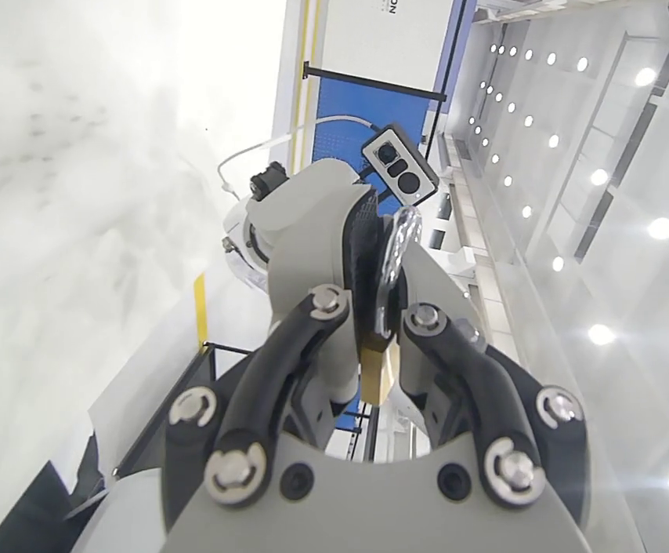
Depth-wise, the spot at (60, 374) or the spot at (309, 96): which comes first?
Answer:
the spot at (60, 374)
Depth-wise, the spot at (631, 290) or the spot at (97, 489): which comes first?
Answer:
the spot at (97, 489)
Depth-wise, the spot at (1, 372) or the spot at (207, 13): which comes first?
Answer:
the spot at (1, 372)
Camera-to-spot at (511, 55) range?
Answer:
719.3 centimetres
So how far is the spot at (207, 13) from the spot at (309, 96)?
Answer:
310.4 centimetres
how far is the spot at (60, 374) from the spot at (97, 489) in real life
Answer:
86.0 centimetres
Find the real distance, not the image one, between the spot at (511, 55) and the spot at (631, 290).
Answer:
548.6 centimetres
